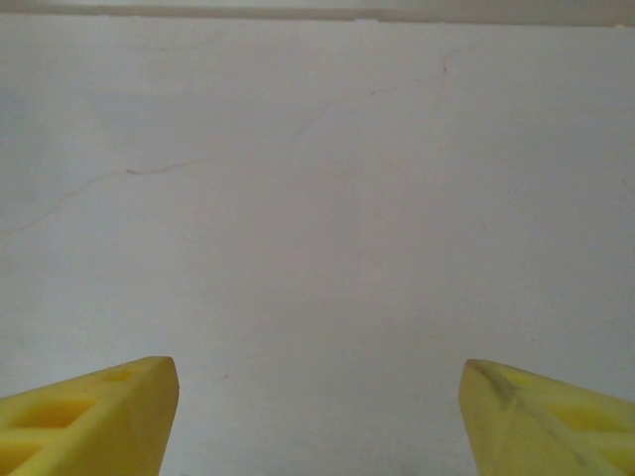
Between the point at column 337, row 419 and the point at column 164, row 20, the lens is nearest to the point at column 337, row 419.
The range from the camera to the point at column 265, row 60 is 34.2 centimetres.
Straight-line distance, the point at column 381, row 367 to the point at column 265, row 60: 28.2 centimetres.
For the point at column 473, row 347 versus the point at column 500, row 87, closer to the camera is the point at column 473, row 347.
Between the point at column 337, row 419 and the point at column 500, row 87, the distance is 26.7 centimetres.
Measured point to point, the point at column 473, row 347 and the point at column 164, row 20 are 43.1 centimetres apart.
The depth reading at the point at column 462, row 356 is 17.5 centimetres.
